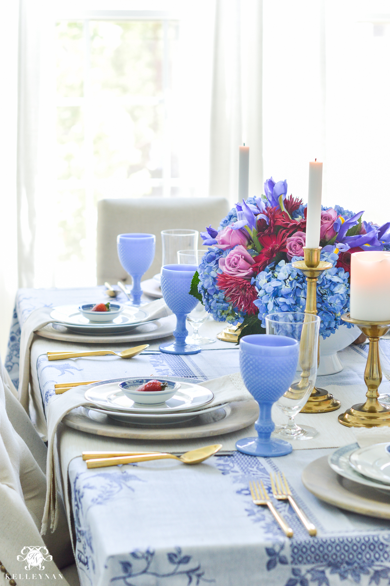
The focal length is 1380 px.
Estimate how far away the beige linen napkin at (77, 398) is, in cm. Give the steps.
Edge pixels: (42, 532), (249, 392)
Physical size: about 40.8 cm
Size in the image = sqrt((249 - 42)^2 + (532 - 392)^2) = 250 px
Distance from the camera = focal length * physical size / size in the image = 1380 * 40.8 / 250 = 225.2 cm
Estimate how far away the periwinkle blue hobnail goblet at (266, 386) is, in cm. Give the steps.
Edge pixels: (269, 334), (265, 456)
Physical size: about 18.9 cm
Size in the image = sqrt((269 - 265)^2 + (456 - 334)^2) = 122 px
Distance from the camera = focal length * physical size / size in the image = 1380 * 18.9 / 122 = 213.8 cm
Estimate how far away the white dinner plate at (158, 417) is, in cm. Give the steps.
Edge pixels: (88, 408), (228, 406)
Physical size: about 22.6 cm
Size in the image = sqrt((228 - 88)^2 + (408 - 406)^2) = 140 px
Distance from the camera = focal length * physical size / size in the image = 1380 * 22.6 / 140 = 222.8 cm
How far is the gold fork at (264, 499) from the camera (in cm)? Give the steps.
Edge pixels: (253, 481), (288, 537)
Physical size: about 9.6 cm
Size in the image = sqrt((288 - 253)^2 + (537 - 481)^2) = 66 px
Distance from the camera = focal length * physical size / size in the image = 1380 * 9.6 / 66 = 200.7 cm
